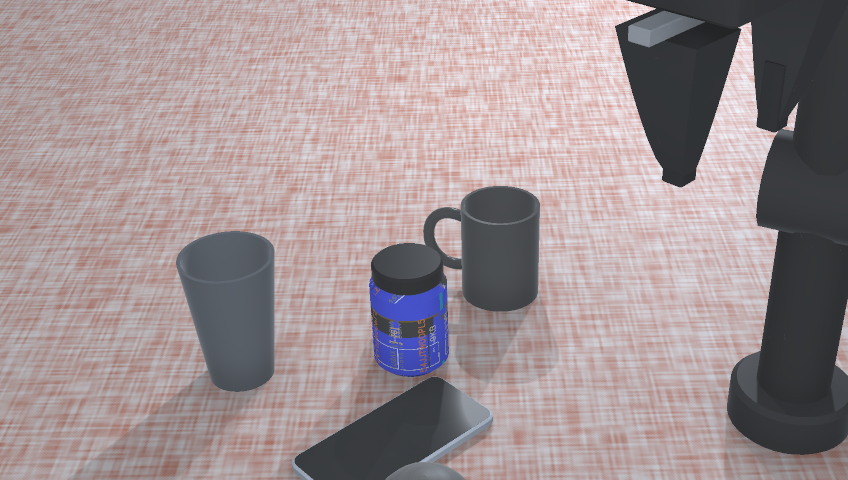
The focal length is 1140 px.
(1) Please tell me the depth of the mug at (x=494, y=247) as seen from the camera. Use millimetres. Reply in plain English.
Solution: The mug at (x=494, y=247) appears at a camera distance of 951 mm.
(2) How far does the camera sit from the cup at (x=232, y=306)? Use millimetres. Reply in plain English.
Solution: From the viewpoint of this photo, the cup at (x=232, y=306) is 851 mm away.
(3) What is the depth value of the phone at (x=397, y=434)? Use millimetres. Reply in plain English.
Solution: The picture puts the phone at (x=397, y=434) at a depth of 841 mm.
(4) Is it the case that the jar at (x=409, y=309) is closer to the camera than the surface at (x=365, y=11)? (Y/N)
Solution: Y
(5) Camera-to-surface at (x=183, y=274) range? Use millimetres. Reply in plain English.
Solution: The surface at (x=183, y=274) sits 848 mm from the camera.
